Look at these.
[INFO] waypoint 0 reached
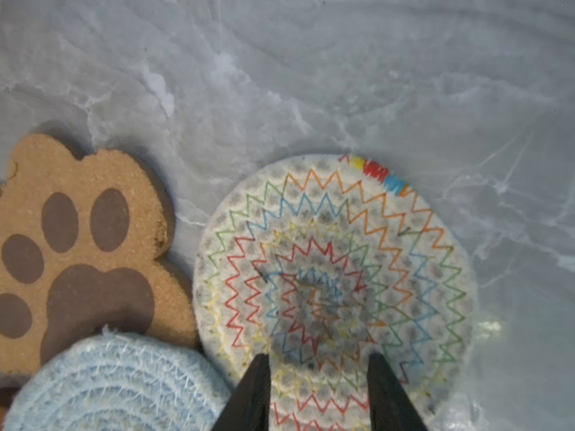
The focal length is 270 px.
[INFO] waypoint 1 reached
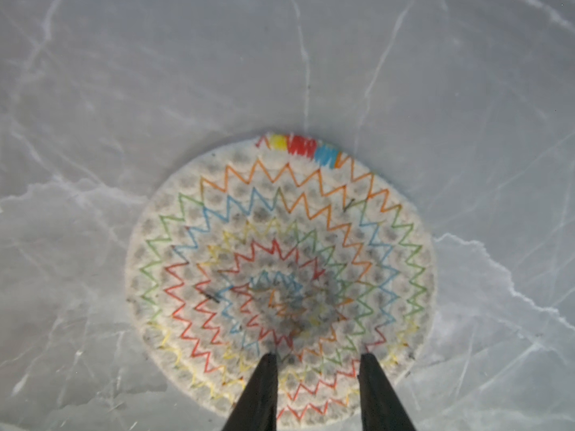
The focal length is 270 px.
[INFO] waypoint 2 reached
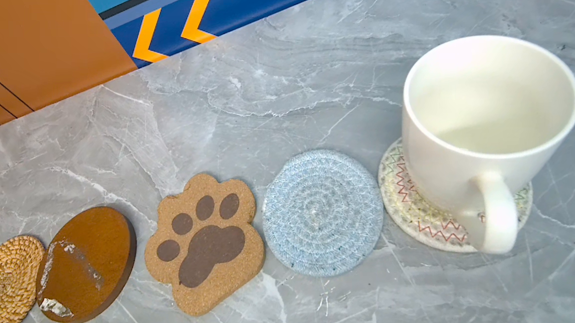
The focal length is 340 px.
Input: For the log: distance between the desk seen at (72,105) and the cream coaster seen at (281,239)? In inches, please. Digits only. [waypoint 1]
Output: 2.9
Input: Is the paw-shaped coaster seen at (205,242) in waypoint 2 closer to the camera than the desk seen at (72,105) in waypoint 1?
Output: No.
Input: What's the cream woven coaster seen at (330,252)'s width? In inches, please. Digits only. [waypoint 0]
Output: 3.9
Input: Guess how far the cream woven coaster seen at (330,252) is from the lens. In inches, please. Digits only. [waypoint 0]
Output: 4.0
